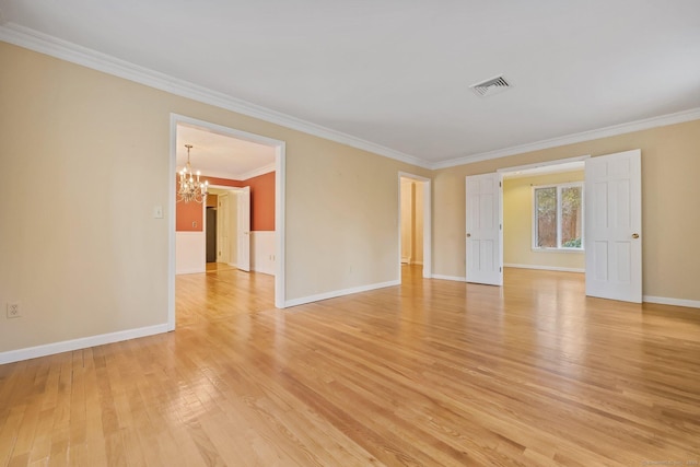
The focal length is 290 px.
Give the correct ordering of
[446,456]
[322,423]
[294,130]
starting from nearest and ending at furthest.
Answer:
[446,456] → [322,423] → [294,130]

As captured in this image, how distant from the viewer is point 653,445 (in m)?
1.37

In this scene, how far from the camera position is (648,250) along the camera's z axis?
423cm

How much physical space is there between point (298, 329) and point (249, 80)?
267 cm

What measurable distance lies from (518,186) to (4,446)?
9793 millimetres

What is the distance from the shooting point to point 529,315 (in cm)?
356

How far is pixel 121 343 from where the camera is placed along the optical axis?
2654 millimetres

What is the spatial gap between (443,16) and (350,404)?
2.74m

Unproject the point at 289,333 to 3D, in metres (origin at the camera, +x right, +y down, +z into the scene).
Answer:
(-0.62, 1.02, 2.98)

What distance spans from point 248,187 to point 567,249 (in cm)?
849

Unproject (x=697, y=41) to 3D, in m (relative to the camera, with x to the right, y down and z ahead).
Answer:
(2.89, -1.60, 2.42)

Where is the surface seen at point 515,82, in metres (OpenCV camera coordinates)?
(1.75, -1.60, 3.07)

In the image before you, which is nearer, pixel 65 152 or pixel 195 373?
pixel 195 373

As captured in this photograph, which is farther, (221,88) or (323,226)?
(323,226)

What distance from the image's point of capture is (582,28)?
2.27m

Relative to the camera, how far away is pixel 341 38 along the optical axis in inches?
94.2

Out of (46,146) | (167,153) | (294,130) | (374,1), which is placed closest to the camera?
(374,1)

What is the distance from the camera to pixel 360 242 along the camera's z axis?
5094 mm

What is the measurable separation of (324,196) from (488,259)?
3533 mm

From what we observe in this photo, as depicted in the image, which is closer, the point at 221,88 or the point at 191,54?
the point at 191,54

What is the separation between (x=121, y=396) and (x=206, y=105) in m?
2.89

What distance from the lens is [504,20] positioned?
7.13ft

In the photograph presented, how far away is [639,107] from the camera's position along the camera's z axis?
376 centimetres
